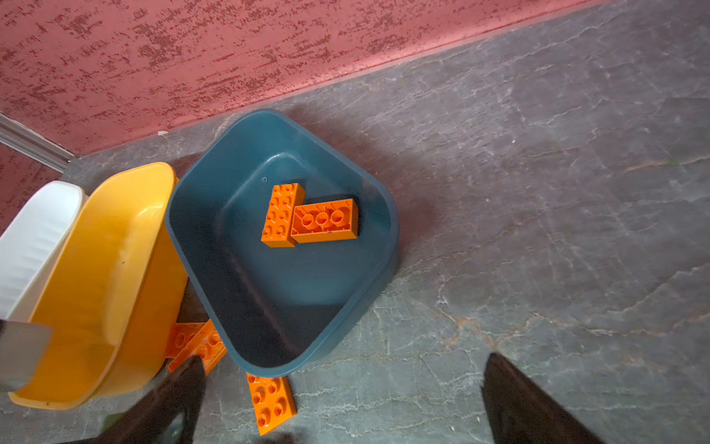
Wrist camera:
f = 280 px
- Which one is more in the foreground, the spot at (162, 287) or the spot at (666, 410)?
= spot at (666, 410)
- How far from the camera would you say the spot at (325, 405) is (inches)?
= 9.3
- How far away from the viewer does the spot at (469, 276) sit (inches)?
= 9.4
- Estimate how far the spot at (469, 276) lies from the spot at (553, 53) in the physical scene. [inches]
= 9.3
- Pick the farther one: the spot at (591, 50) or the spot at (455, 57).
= spot at (455, 57)
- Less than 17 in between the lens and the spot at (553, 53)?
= yes
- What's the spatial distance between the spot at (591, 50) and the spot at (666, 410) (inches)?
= 11.1
